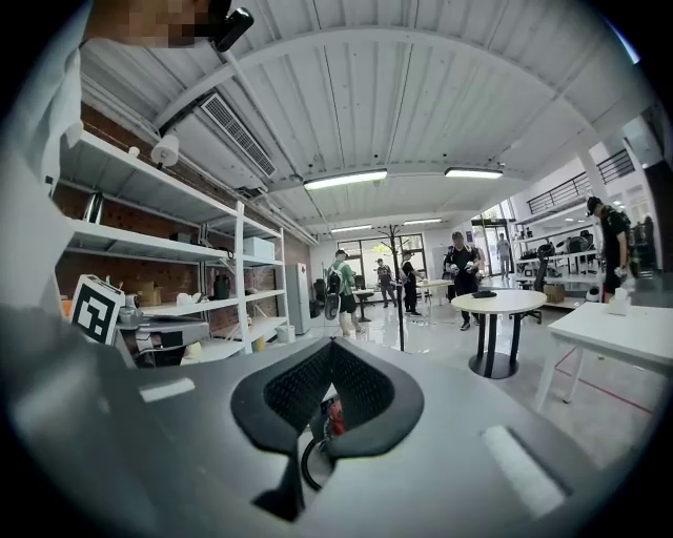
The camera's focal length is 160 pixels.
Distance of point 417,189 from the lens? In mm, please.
3048 mm
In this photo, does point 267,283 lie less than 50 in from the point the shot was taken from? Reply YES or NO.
NO
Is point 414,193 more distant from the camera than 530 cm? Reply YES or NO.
NO
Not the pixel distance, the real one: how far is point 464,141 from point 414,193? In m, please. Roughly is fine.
1.68 m
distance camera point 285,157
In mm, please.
1929 mm
